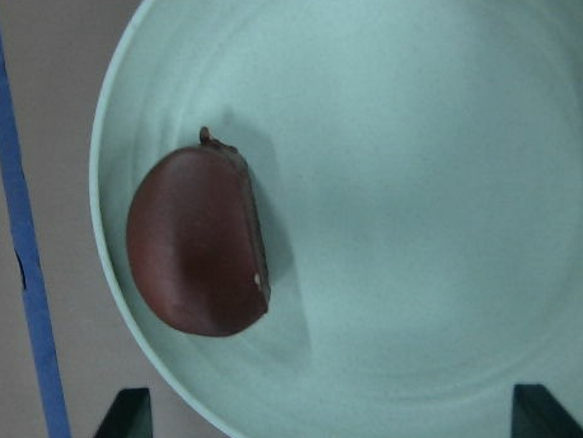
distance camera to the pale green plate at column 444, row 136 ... 200 millimetres
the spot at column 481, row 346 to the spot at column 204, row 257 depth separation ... 32 millimetres
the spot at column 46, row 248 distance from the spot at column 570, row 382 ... 195 millimetres
